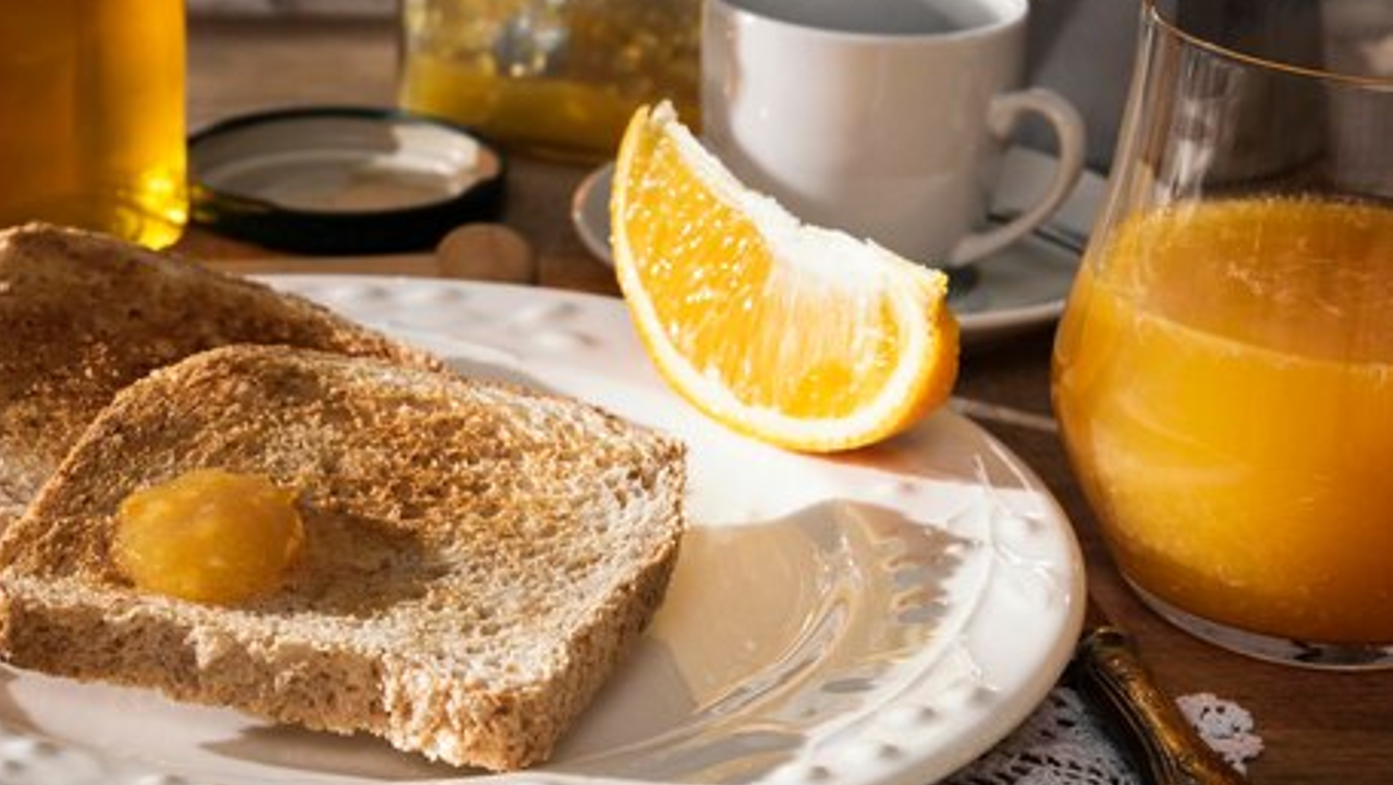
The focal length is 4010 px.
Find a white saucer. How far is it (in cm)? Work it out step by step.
Location: (988, 288)
Edge pixels: (572, 221), (1079, 258)
Size in pixels = √((1079 - 572)² + (258 - 221)²) = 508 px
Physical size ≈ 9.8 cm
Depth = focal length · physical size / size in pixels = 4010 · 9.8 / 508 = 77.4 cm
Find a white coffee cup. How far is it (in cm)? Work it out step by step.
Location: (878, 96)
Edge pixels: (704, 7), (1067, 193)
Size in pixels = √((1067 - 704)² + (193 - 7)²) = 408 px
Physical size ≈ 7.6 cm
Depth = focal length · physical size / size in pixels = 4010 · 7.6 / 408 = 74.7 cm
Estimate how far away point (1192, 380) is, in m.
0.626
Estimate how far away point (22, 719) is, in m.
0.608
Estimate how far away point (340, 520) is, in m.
0.636
